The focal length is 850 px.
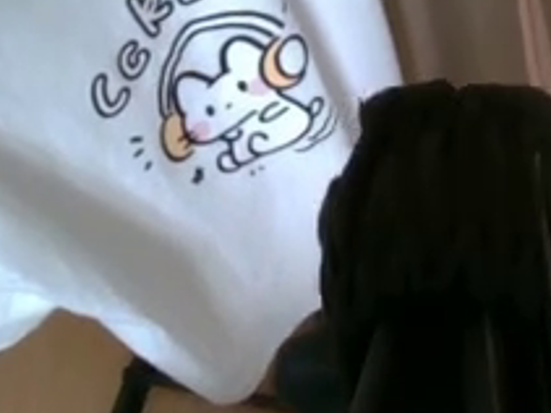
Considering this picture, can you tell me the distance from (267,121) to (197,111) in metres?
0.08

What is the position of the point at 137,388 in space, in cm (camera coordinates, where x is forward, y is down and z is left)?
(145.9, 29.7, 21.7)

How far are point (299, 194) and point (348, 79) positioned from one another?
141mm

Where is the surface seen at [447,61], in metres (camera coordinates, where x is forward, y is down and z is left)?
(0.975, -0.168, -0.201)

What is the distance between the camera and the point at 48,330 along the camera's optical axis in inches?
63.05

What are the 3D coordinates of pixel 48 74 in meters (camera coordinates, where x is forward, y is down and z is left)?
(0.641, -0.092, 0.153)

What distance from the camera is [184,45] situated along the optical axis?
0.71 metres

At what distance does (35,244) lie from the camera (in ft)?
2.12

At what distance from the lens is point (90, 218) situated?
2.375 feet

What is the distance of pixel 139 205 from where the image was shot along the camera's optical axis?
2.555ft

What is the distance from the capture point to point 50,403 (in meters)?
1.53

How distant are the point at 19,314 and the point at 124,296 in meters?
0.08

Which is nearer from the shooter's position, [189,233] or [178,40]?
[178,40]

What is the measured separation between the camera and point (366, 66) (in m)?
0.86

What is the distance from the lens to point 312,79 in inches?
31.38

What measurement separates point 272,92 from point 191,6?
0.425 ft

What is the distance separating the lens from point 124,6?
657 mm

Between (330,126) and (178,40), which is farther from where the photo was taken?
(330,126)

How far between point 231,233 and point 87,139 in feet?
0.77

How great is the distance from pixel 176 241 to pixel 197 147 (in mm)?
102
